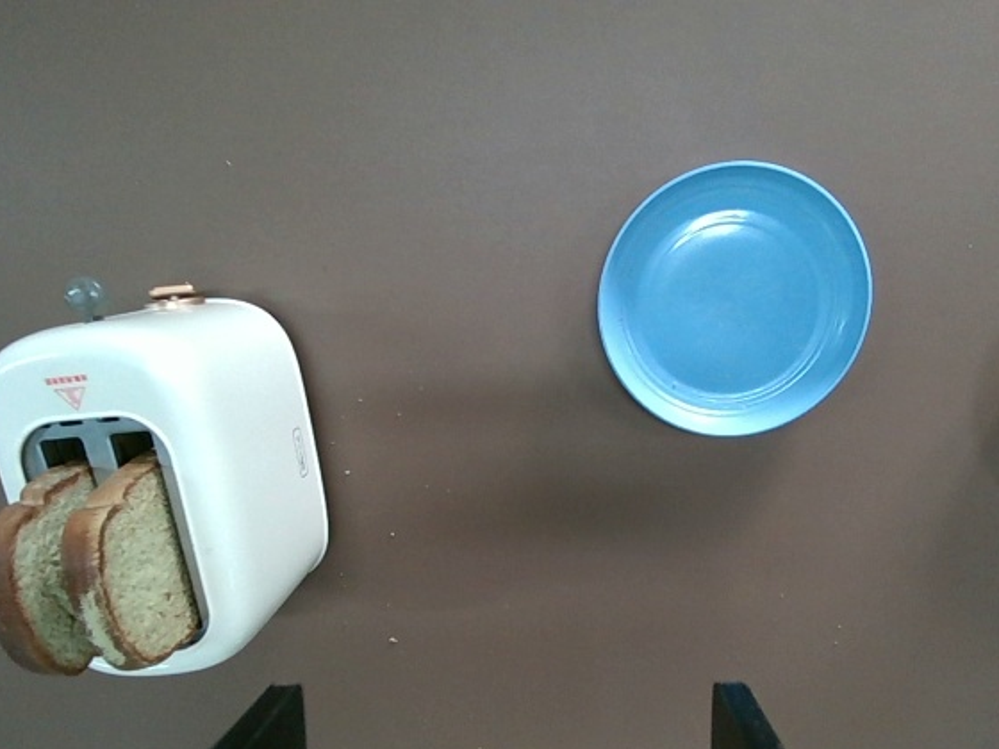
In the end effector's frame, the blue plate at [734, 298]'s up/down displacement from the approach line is 13.4 centimetres up.
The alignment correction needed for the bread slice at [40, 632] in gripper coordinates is 26.4 centimetres left and 6.0 centimetres down.
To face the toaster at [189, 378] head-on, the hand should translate 20.1 centimetres left and 7.4 centimetres up.
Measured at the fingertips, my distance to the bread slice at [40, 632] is 33.3 centimetres.
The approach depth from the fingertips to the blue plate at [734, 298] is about 37.0 centimetres.
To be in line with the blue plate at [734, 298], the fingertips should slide 14.4 centimetres right.
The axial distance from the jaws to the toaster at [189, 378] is 23.9 centimetres.
